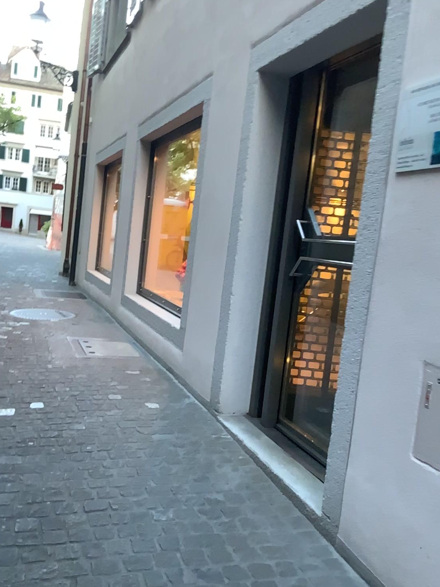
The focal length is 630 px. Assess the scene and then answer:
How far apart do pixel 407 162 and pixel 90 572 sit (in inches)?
69.2

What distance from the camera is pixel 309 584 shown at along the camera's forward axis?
2144 mm

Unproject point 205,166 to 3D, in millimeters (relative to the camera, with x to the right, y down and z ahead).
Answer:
(-103, -908, 4472)

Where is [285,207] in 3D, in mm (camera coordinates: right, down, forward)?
(385, -505, 3691)

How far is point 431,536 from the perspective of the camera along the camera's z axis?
192 centimetres

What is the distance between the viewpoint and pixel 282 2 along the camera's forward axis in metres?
3.38

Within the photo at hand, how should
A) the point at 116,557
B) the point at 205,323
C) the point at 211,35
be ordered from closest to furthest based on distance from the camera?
1. the point at 116,557
2. the point at 205,323
3. the point at 211,35

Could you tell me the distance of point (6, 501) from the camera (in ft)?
8.26

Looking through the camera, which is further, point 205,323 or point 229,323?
point 205,323

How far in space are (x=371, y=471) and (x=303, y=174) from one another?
1.86 m

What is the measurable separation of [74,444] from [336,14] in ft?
7.85

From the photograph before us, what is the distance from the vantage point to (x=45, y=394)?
12.9 feet

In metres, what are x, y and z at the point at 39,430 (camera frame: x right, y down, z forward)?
(-0.95, 0.72, 3.32)

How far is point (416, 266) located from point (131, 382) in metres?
2.70

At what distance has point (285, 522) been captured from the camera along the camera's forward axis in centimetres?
258

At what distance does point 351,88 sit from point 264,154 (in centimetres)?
87

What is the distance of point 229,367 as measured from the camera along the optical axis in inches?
149

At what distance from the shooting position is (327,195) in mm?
3965

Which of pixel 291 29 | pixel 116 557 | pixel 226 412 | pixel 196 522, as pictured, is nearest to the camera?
pixel 116 557

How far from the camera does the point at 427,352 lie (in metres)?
2.01

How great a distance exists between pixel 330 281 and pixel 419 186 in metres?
1.69

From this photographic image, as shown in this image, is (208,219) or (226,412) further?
(208,219)

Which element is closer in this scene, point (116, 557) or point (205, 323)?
point (116, 557)
